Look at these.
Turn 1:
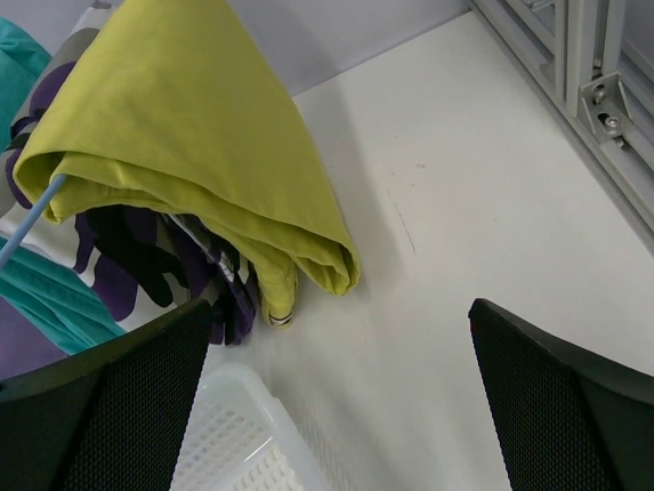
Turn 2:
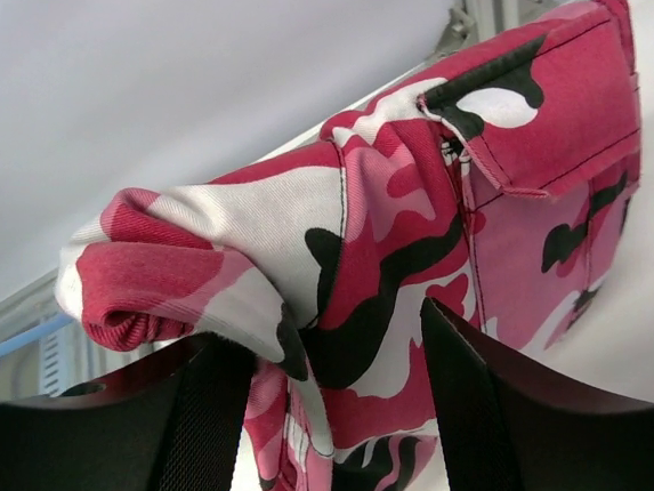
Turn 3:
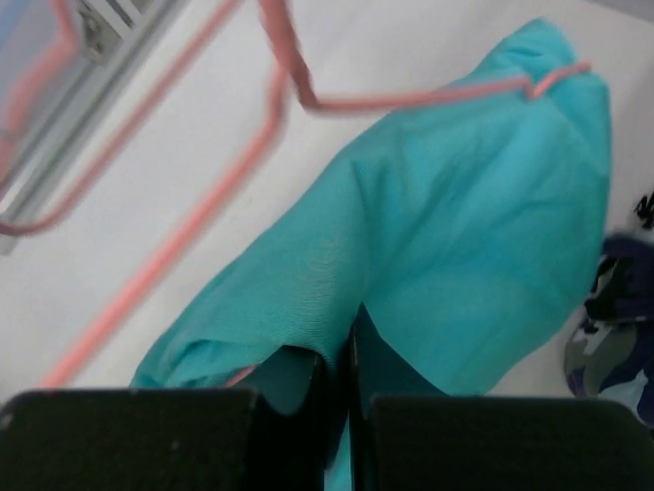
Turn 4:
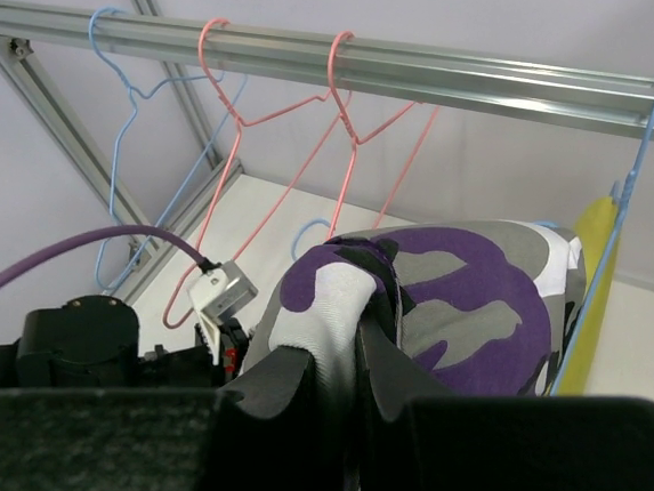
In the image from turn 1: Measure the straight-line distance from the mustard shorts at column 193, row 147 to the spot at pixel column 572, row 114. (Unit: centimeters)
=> approximately 35.1 cm
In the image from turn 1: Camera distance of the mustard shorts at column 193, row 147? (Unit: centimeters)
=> approximately 26.1 cm
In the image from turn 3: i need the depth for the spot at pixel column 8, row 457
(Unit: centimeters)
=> approximately 3.3 cm
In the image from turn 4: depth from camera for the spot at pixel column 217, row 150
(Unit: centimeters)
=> approximately 108.3 cm
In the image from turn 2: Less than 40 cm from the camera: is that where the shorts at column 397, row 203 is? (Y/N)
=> Y
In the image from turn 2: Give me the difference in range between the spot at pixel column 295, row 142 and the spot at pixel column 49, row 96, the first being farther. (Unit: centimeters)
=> approximately 11.7 cm
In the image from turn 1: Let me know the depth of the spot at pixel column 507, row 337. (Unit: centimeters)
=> approximately 11.5 cm
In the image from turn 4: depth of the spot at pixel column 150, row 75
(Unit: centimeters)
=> approximately 89.0 cm
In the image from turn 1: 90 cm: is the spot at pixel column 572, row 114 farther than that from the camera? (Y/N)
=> N
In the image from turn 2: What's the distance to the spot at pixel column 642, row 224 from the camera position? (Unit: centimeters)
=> approximately 32.0 cm
